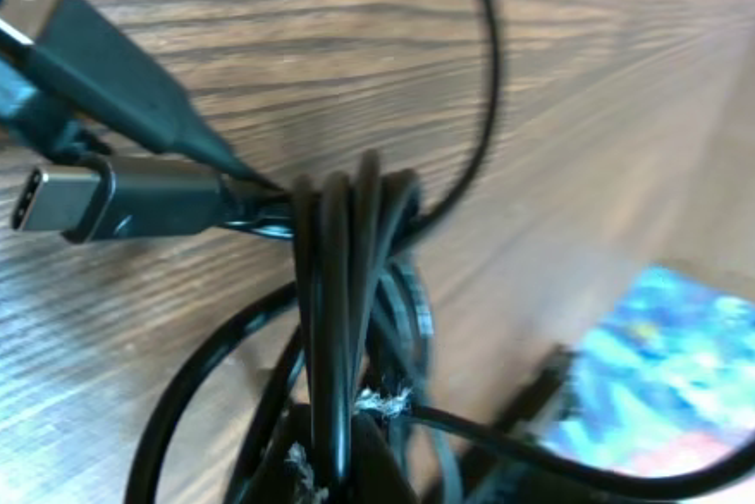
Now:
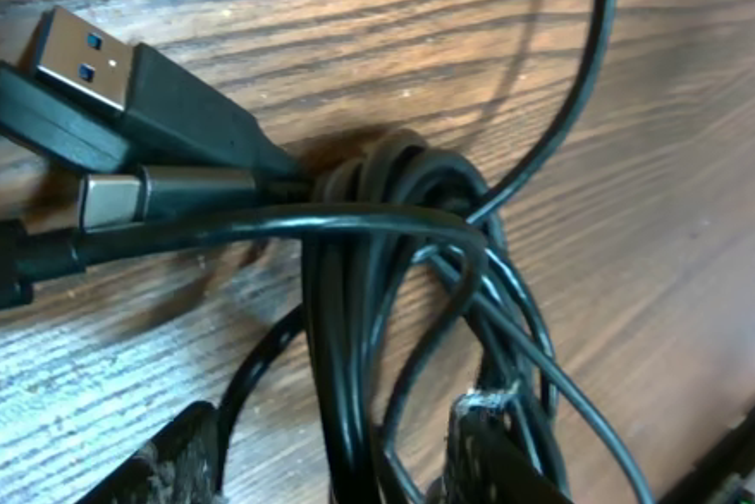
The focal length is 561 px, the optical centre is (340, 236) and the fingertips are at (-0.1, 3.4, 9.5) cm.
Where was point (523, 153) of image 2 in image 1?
[383, 128]
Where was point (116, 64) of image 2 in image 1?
out of view
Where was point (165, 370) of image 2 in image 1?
[44, 303]
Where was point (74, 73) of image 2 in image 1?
out of view
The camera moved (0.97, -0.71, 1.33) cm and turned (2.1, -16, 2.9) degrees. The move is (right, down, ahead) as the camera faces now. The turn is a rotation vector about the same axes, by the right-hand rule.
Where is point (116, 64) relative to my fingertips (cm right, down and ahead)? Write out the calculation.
In image 1: out of view, so can't triangulate
Estimated depth ≈ 8.2 cm
Right of the camera = (x − centre x) × depth ÷ focal length = (116 − 340) × 8.2 ÷ 561 = -3.3 cm
Down from the camera = (y − centre y) × depth ÷ focal length = (64 − 236) × 8.2 ÷ 561 = -2.5 cm
From the fingertips = (right, down, depth) − fingertips = (-3.3, -2.5, 8.2) − (-0.1, 3.4, 9.5) = (-3.2, -5.9, -1.3) cm
Between the fingers? no
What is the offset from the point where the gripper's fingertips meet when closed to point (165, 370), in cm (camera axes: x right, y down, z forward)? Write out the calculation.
In image 1: (44, 303)
Lens distortion: small
Corrected for the turn = (44, 303) rotated by (-2.1, 16, -2.9) degrees = (225, 326)
Shift in x = 225 − 165 = 60 px
Pixels from centre = 225 − 340 = -115 px
Depth = (focal length × move right − pixels from centre × move ahead) ÷ shift = (561 × 0.97 − (-115) × 1.33) ÷ 60 = (544.17 − (-152.95)) ÷ 60 = 697.12 ÷ 60 = 11.6 cm
Right of the camera = (x − centre x) × depth ÷ focal length = (165 − 340) × 11.6 ÷ 561 = -3.6 cm
Down from the camera = (y − centre y) × depth ÷ focal length = (370 − 236) × 11.6 ÷ 561 = 2.8 cm
From the fingertips = (right, down, depth) − fingertips = (-3.6, 2.8, 11.6) − (-0.1, 3.4, 9.5) = (-3.5, -0.6, 2.1) cm
Between the fingers? no
